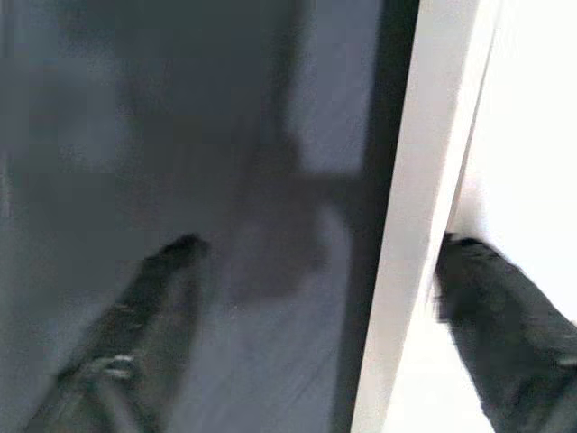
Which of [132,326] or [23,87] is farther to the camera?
[23,87]

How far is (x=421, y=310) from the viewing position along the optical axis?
9.4 centimetres

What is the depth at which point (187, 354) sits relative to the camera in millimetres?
83

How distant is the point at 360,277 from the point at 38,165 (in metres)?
0.12

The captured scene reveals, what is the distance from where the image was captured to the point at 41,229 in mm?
127

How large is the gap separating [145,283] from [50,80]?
0.266 ft

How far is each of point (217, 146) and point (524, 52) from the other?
3.48 inches

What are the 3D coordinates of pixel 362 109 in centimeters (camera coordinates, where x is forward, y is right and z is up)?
(11.8, 2.4, 3.3)

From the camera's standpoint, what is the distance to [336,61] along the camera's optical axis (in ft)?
0.38

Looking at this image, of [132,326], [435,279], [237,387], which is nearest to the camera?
[132,326]

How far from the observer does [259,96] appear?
0.12m

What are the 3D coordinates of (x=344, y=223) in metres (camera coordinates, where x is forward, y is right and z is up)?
(0.131, 0.020, -0.004)

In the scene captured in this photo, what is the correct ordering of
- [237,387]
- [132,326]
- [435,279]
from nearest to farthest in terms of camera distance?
1. [132,326]
2. [435,279]
3. [237,387]

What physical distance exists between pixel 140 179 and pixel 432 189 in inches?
3.63

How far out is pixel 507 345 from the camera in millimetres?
71

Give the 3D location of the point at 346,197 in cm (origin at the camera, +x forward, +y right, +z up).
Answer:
(12.8, 2.0, 0.5)

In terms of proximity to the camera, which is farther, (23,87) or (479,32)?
(23,87)

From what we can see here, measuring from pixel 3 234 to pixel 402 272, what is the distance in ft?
0.44

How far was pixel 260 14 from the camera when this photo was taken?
11.0 centimetres

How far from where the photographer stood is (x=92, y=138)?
0.12 m

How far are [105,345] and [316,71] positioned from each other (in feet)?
0.31

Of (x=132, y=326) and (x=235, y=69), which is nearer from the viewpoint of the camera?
(x=132, y=326)

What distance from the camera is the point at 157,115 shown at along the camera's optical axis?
0.384 feet
